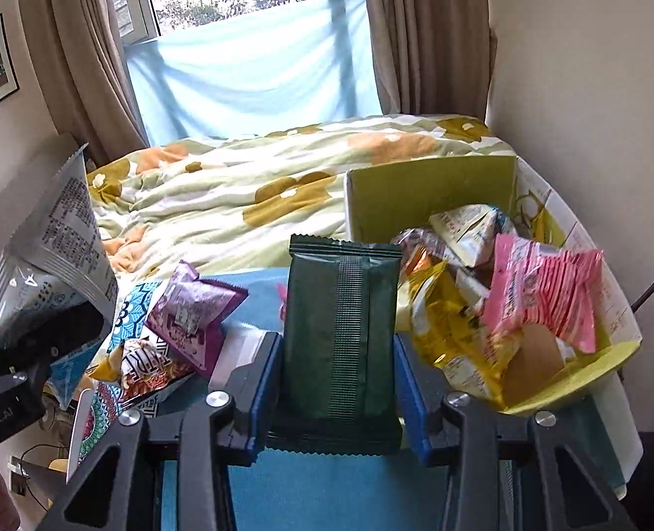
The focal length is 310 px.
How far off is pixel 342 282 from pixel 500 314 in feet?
0.569

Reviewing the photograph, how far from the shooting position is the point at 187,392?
0.317 meters

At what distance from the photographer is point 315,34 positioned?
3.436 ft

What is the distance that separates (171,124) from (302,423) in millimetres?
1583

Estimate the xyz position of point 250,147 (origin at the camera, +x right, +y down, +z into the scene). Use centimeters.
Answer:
(-28.0, -43.1, 103.1)

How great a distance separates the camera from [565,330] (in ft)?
0.607

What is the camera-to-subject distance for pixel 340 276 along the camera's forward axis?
4.78 inches

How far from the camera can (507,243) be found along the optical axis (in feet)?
0.801

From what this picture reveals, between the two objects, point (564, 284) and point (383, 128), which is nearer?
point (564, 284)

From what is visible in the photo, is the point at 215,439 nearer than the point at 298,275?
Yes

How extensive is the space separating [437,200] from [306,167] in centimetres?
57.8

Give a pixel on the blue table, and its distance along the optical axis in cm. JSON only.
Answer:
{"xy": [334, 496], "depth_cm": 22.8}

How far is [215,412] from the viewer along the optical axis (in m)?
0.068

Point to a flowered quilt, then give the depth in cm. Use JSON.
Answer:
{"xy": [255, 179], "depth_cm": 87.3}

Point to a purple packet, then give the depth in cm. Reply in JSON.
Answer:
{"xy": [196, 313], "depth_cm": 30.8}

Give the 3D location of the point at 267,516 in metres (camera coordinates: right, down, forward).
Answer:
(-0.061, 0.247, 0.219)

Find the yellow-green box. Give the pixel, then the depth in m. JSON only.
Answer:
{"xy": [433, 194], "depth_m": 0.368}

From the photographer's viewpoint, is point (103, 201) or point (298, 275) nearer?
point (298, 275)

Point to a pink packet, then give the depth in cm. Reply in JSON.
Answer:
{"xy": [542, 288], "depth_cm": 20.1}

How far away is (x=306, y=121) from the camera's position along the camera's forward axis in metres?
1.331

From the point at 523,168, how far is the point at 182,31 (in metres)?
1.432

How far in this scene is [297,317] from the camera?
0.382ft

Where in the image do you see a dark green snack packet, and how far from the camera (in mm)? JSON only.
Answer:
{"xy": [339, 323], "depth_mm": 116}
